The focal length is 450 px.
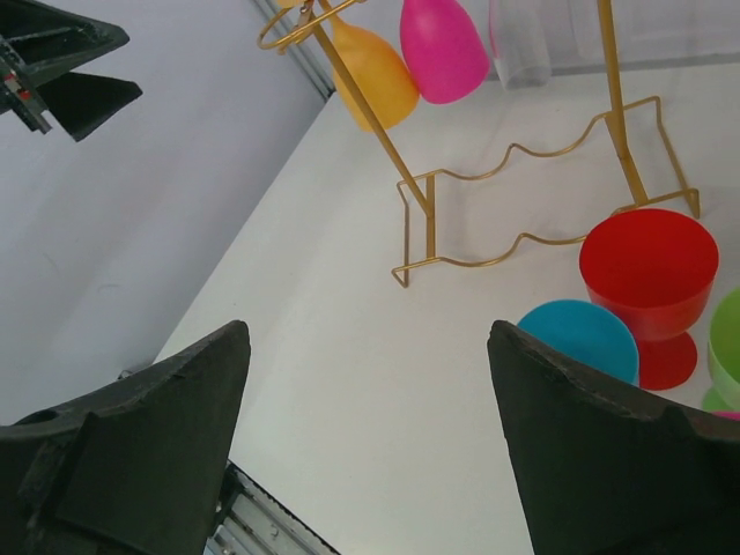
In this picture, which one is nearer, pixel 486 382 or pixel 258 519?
pixel 486 382

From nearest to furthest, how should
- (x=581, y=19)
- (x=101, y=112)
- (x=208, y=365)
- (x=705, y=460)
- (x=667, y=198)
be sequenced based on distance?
(x=705, y=460), (x=208, y=365), (x=101, y=112), (x=667, y=198), (x=581, y=19)

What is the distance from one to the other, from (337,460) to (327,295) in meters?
0.239

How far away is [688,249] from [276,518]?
50.1 cm

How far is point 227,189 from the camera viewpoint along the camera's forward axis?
915 mm

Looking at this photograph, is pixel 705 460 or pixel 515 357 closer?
pixel 705 460

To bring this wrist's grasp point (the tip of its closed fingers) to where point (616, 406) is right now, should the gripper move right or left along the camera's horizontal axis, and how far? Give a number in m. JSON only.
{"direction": "right", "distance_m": 0.045}

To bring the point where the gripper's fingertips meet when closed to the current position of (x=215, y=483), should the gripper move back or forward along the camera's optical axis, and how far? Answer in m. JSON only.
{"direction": "back", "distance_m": 0.035}

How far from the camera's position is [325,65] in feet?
3.173

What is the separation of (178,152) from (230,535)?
640 mm

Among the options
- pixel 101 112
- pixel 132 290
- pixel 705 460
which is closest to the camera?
pixel 705 460

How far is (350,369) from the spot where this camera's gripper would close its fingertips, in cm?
44.9

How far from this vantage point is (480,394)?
48.6cm

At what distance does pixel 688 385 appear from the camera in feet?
1.306

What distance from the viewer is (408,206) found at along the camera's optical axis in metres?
0.687

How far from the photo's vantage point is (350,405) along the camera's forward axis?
0.559 meters

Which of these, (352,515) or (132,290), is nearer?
(352,515)

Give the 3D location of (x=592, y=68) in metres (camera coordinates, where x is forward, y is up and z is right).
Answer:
(0.651, 0.304, 0.319)

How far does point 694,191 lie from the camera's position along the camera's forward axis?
46.8 cm

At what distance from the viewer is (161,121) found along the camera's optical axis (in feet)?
2.598

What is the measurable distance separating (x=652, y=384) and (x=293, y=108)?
0.859 metres

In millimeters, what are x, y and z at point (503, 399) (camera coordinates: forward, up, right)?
(133, -36, 38)

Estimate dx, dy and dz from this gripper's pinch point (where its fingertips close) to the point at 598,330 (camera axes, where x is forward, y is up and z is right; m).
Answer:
(0.176, -0.021, 0.164)

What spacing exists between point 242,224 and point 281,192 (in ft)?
0.438

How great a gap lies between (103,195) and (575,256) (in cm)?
73.0

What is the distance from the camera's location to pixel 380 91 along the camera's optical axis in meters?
0.484

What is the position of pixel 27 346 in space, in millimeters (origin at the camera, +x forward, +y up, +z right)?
(714, -110, -554)
